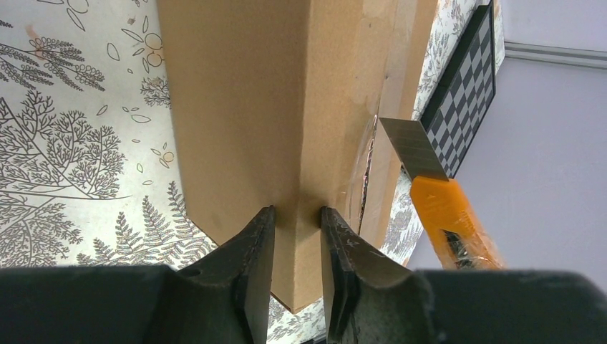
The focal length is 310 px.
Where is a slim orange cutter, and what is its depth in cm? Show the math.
Pixel: (462, 244)
Opposite edges: (414, 207), (458, 184)
Size in pixels = √((458 − 414)² + (207 − 184)²) = 50 px
True size ≈ 2.2 cm
Depth = focal length × true size ÷ size in pixels = 310 × 2.2 ÷ 50 = 13.6 cm
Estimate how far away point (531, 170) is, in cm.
71.2
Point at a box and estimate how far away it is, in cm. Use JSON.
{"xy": [285, 67], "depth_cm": 11.3}
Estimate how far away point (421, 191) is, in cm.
14.4
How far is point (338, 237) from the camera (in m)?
0.102
